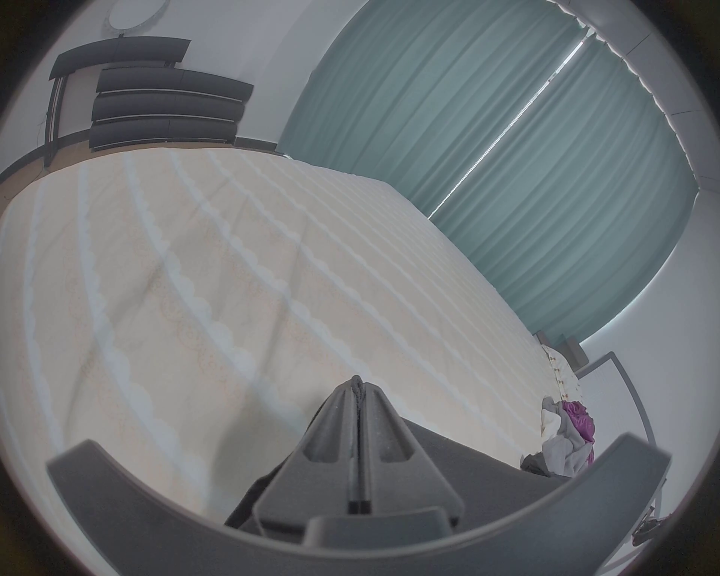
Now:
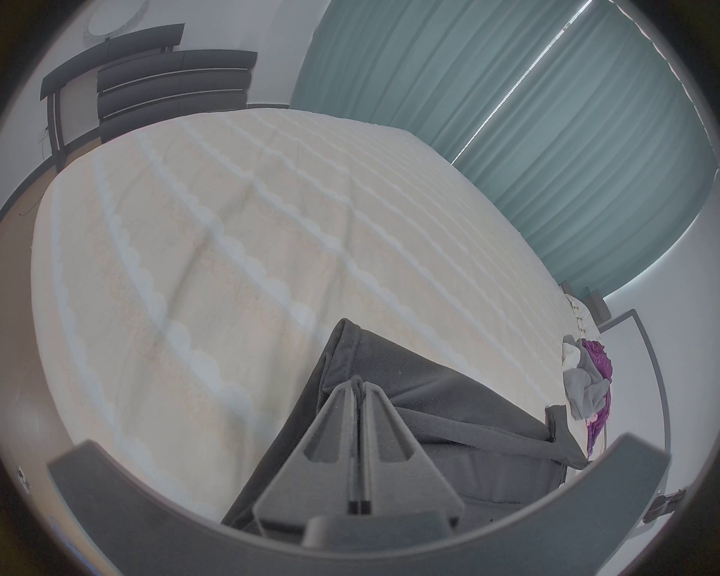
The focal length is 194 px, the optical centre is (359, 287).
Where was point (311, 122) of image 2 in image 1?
[277, 171]
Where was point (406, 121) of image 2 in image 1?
[386, 173]
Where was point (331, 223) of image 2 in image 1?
[254, 328]
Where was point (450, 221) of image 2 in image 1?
[422, 295]
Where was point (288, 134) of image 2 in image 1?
[241, 186]
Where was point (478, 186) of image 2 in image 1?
[453, 240]
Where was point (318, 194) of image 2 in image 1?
[247, 279]
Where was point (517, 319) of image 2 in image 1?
[495, 406]
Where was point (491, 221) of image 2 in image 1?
[467, 281]
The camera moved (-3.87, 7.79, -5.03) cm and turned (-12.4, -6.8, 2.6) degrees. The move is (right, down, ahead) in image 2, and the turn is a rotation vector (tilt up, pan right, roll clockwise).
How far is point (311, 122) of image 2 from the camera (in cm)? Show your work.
In image 1: (277, 171)
Lens distortion: too large to triangulate
Depth by eye: about 39.5 cm
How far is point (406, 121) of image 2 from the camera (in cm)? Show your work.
In image 1: (386, 173)
Lens distortion: too large to triangulate
Depth by eye: about 113.8 cm
